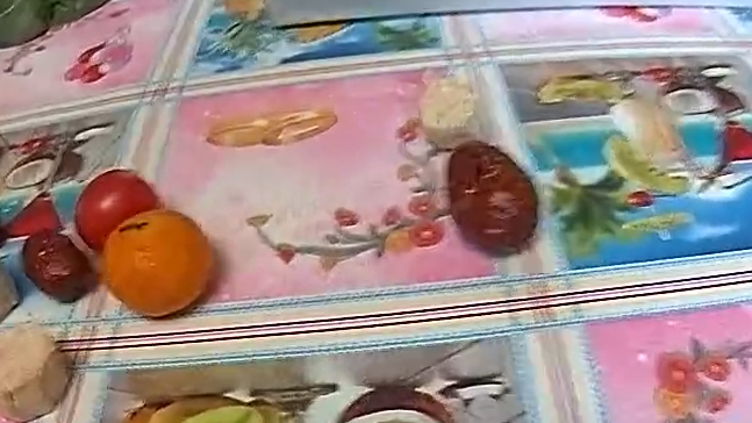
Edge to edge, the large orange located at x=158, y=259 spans 0.03 m.
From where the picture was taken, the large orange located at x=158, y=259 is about 0.21 m away.
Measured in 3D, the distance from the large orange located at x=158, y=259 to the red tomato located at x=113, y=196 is 0.04 m.
